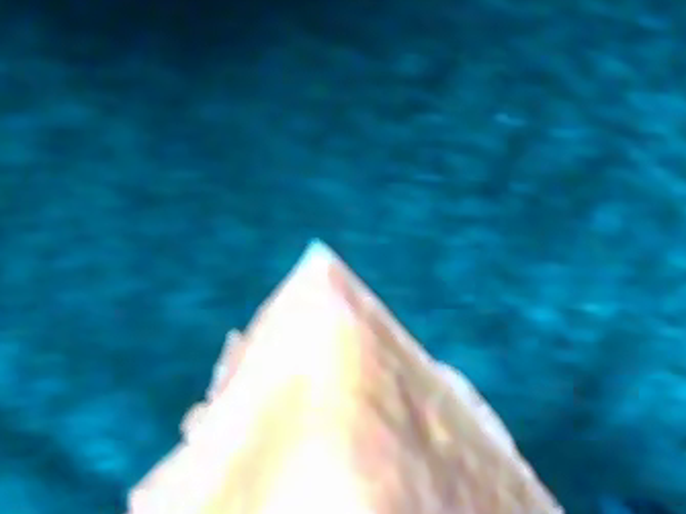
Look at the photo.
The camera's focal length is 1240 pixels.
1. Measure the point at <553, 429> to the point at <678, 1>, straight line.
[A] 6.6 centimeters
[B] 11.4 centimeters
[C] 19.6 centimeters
[A] 6.6 centimeters
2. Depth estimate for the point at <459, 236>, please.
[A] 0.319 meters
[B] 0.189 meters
[B] 0.189 meters
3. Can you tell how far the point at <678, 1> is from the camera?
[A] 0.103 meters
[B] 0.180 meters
[B] 0.180 meters
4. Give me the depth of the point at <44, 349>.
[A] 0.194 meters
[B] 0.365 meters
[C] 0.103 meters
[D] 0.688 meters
[A] 0.194 meters
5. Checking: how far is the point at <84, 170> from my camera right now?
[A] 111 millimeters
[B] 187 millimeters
[B] 187 millimeters
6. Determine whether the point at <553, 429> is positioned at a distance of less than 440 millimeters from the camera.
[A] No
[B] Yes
[B] Yes
